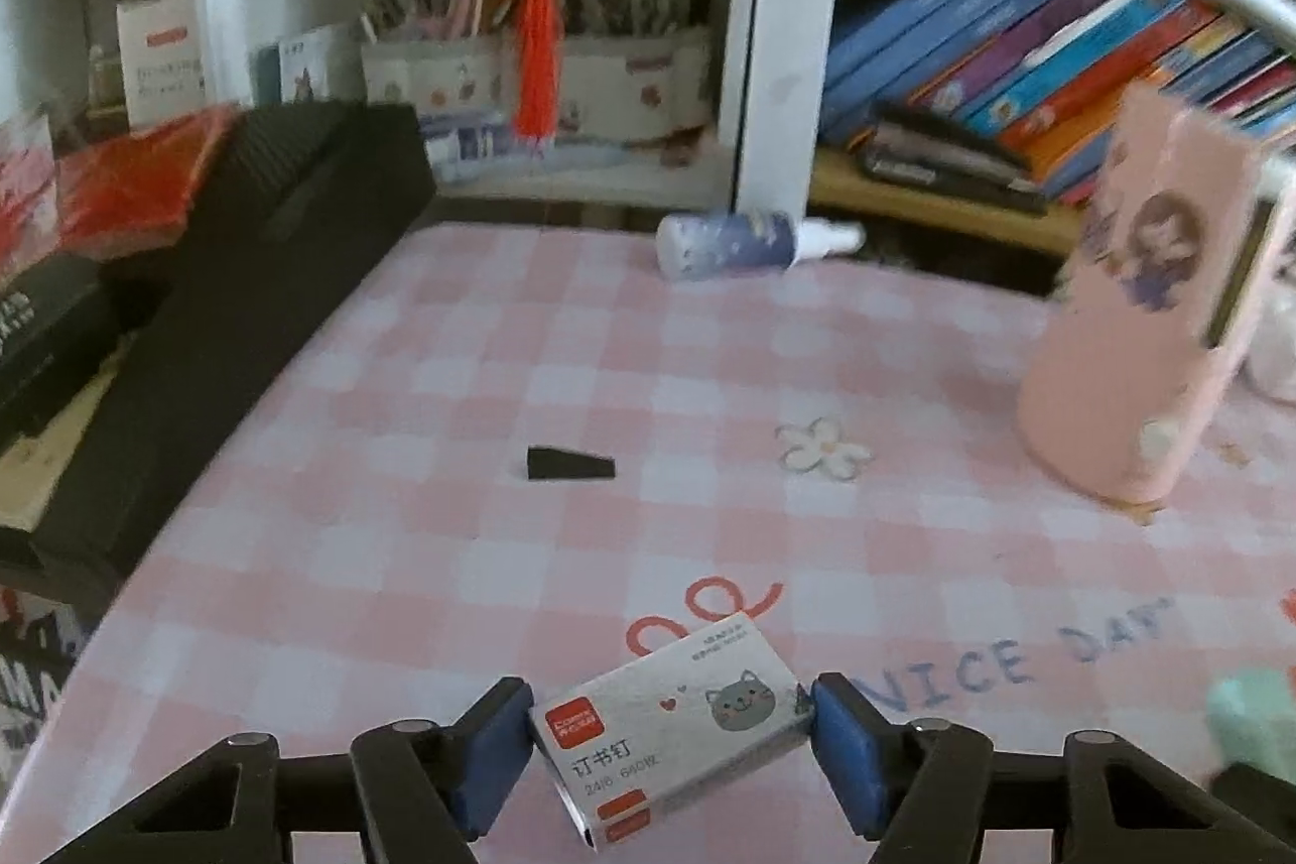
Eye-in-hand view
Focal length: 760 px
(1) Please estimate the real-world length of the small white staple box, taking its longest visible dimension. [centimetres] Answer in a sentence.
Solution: The span of the small white staple box along its longest direction is 5.0 centimetres.
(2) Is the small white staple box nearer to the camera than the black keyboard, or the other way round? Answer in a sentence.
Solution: Of the black keyboard and the small white staple box, the lower depth value goes to the small white staple box.
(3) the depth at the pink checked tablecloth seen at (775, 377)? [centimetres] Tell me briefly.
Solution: The pink checked tablecloth sits 32.6 centimetres from the camera.
